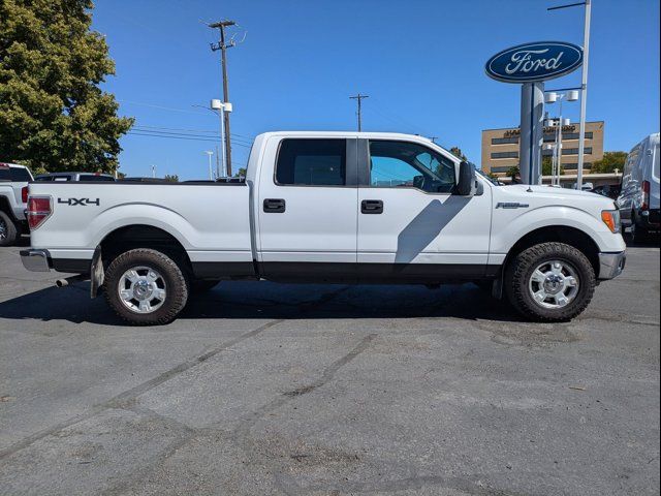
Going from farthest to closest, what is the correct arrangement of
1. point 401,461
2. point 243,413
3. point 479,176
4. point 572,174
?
point 572,174 → point 479,176 → point 243,413 → point 401,461

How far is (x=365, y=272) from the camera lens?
5.26m

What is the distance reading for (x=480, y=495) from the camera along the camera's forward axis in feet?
8.00

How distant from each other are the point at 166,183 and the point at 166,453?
3.13m

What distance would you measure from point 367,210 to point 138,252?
8.30 ft

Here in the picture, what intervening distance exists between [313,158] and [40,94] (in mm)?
19079

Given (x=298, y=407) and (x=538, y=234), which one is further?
(x=538, y=234)

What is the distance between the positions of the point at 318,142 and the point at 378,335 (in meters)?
2.19

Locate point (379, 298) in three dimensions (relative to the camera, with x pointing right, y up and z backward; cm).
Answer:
(68, -69, -666)

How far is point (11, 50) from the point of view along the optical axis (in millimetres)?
19297

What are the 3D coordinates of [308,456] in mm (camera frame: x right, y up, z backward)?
(-129, -1209, -2809)

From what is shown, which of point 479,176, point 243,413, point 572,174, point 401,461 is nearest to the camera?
point 401,461

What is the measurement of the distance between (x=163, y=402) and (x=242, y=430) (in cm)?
77

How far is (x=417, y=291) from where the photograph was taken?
7.02m

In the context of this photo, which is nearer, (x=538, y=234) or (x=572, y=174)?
(x=538, y=234)

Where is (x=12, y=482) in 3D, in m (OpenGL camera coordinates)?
(-1.71, -1.26, -2.61)

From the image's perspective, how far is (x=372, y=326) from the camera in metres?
5.35

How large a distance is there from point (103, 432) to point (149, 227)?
8.87ft

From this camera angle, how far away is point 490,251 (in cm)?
517

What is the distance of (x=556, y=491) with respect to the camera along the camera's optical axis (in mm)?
2447

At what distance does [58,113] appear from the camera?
20.3m

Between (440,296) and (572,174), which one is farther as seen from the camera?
(572,174)

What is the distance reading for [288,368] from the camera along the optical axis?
414cm
